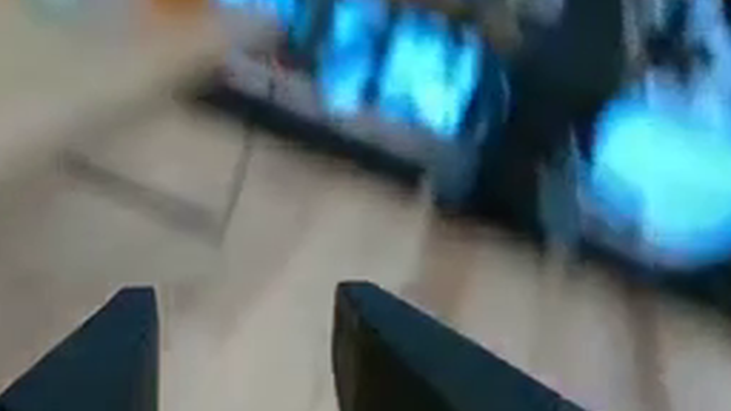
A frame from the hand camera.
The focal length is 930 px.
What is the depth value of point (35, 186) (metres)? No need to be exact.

0.56

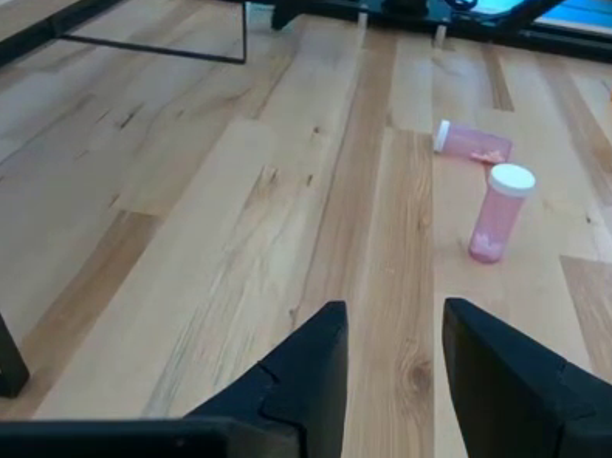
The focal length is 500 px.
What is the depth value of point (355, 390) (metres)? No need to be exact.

0.24

